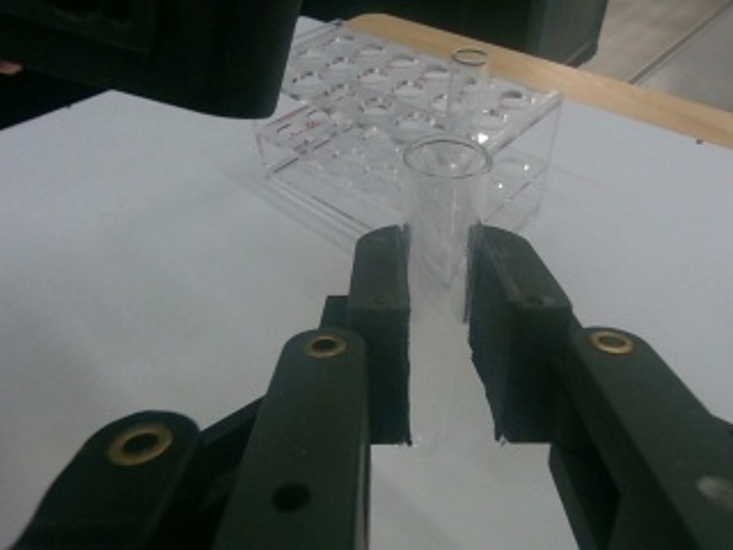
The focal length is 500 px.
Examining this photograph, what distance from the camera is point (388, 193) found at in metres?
0.253

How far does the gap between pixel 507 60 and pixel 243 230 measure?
0.335 meters

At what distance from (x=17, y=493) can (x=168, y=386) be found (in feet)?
0.202

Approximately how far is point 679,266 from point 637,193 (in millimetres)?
63

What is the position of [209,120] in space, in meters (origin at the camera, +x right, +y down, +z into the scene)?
(-0.116, -0.116, 0.381)

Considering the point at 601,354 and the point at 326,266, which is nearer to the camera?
the point at 601,354

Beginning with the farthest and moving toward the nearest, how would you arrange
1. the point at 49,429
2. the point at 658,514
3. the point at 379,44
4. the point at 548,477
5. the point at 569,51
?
the point at 569,51 > the point at 379,44 > the point at 49,429 > the point at 548,477 > the point at 658,514

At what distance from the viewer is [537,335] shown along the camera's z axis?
0.076 meters

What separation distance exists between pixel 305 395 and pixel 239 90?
45 mm

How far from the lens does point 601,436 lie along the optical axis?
60 mm

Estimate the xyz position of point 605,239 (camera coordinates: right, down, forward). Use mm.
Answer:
(132, -20, 266)

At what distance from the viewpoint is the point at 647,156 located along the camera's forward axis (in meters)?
0.316

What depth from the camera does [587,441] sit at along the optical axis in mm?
69

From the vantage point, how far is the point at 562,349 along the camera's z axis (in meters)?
0.076

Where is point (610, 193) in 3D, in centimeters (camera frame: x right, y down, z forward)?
(14.9, -5.0, 29.2)

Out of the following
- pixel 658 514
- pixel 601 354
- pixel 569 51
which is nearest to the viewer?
pixel 658 514

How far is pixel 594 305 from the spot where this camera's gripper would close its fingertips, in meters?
0.155

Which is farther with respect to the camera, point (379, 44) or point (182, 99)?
point (379, 44)

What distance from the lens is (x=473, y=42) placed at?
1.683 feet

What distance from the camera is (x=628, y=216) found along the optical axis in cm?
27.7

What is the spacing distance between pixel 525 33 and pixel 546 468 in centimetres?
145.0

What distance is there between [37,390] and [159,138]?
0.674 feet

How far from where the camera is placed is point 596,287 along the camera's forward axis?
24.2 cm

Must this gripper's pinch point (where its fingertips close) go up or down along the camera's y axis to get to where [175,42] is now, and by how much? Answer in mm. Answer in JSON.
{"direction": "up", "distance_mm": 38}

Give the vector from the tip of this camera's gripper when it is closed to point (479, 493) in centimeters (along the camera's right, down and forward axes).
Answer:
(2.4, 7.3, 6.7)

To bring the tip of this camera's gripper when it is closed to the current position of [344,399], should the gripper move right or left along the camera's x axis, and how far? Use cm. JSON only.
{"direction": "left", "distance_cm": 2.0}

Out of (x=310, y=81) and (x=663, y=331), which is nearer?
(x=663, y=331)
